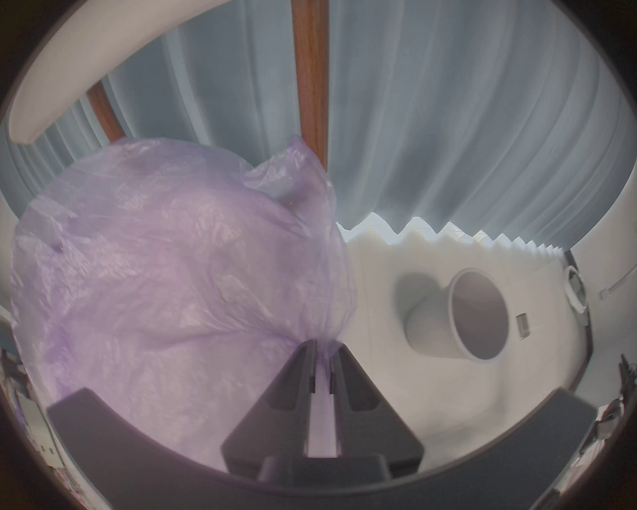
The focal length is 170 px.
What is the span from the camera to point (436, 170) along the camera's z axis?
36.0cm

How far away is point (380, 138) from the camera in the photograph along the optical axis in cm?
31.3

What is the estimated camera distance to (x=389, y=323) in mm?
506

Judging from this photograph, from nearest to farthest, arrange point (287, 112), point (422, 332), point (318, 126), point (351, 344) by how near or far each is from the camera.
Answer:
point (318, 126), point (287, 112), point (422, 332), point (351, 344)

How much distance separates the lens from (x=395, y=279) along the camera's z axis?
1.940 ft

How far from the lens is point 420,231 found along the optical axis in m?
0.685

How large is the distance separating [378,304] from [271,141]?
1.828ft

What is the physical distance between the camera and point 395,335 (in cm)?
48.7

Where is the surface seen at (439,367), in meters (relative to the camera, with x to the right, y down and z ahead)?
(0.400, 0.369, 0.430)

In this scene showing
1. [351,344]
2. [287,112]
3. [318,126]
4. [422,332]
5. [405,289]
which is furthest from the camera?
[405,289]

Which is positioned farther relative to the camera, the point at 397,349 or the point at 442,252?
the point at 442,252

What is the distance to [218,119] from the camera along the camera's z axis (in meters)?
0.276

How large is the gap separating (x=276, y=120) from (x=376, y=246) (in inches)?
21.56

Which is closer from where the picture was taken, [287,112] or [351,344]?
[287,112]

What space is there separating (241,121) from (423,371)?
84.1cm

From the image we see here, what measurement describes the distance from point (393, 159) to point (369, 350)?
56.5 centimetres

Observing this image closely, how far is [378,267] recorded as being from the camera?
61.2 cm

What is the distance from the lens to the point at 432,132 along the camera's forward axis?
12.27 inches

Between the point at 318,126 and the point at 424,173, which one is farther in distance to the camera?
the point at 424,173

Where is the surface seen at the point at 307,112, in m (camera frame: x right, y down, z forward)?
(-0.009, -0.116, 0.114)

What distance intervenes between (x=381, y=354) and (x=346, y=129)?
2.001 ft

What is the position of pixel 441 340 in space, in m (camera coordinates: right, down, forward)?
(0.272, 0.187, 0.305)

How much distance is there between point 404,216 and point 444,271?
33.0cm
